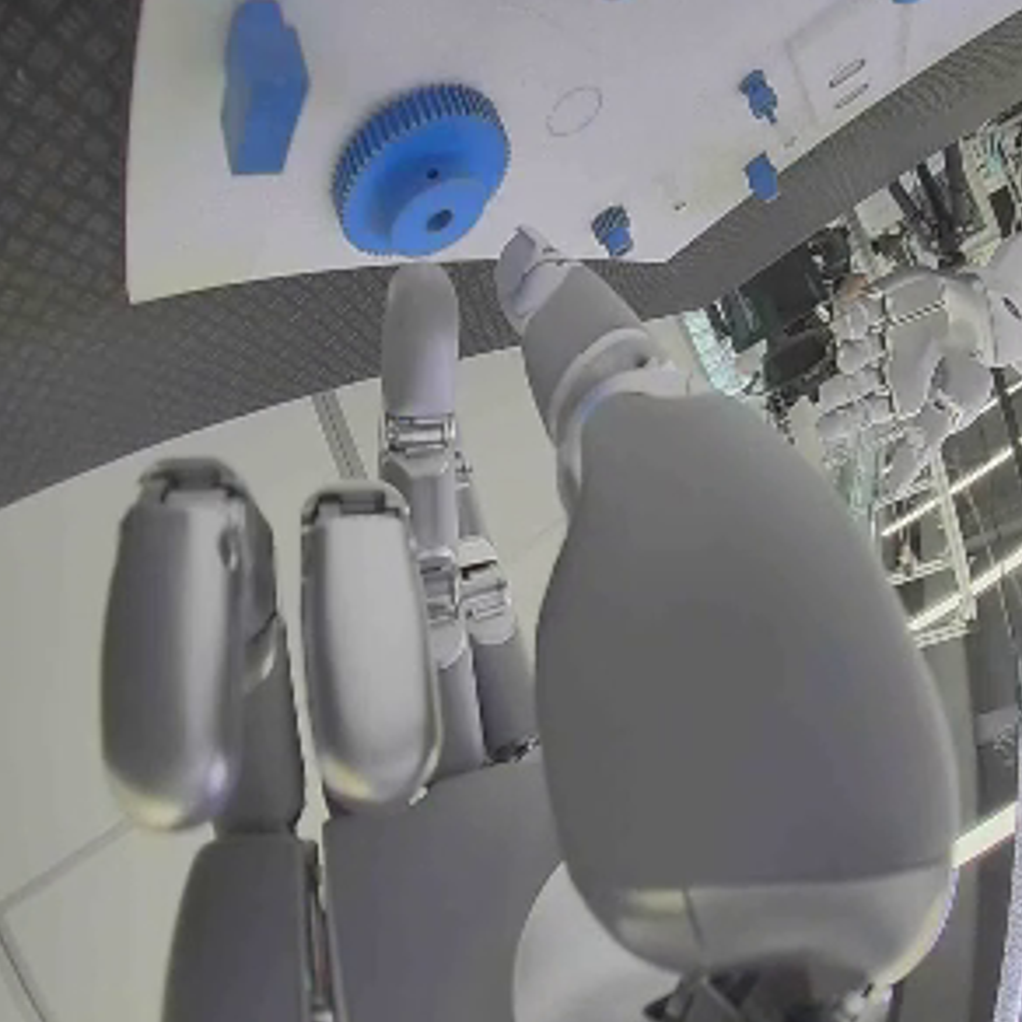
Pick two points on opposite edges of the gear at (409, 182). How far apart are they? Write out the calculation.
Actual size ≈ 5.7 cm
Edge pixels: (350, 242), (489, 103)
Size in the image = √((489 − 350)² + (242 − 103)²) = 197 px
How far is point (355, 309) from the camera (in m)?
0.22
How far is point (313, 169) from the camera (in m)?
0.12
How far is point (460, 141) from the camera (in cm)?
12.6
